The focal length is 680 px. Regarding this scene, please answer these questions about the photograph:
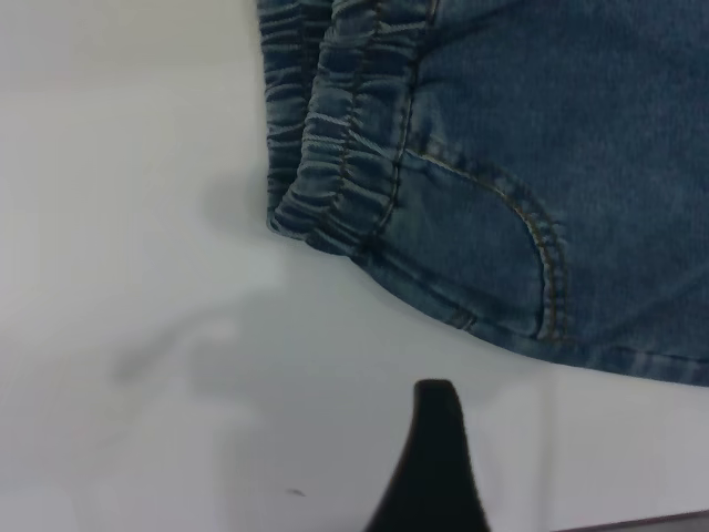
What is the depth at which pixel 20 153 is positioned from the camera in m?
0.292

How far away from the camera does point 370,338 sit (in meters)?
0.305

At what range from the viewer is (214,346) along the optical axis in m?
0.299

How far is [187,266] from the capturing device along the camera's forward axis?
0.298 metres

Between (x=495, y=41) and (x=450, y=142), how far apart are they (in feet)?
0.146

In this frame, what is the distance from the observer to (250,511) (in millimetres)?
301

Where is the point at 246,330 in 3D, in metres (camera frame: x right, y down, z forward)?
(-0.051, 0.026, 0.300)

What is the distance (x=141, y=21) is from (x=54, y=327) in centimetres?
13.7

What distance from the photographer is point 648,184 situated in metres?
0.298

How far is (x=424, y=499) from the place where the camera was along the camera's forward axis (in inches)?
3.49

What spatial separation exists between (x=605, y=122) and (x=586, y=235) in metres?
0.049

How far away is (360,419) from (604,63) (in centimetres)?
18.6

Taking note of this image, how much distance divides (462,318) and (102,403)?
0.526 feet

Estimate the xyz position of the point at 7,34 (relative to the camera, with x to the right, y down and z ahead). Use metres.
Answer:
(-0.151, -0.101, 0.290)

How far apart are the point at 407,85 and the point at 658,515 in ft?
0.742

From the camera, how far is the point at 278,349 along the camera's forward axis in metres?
0.301

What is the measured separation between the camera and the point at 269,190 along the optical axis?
0.287 m

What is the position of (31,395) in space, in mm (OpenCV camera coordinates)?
(-141, 52, 293)
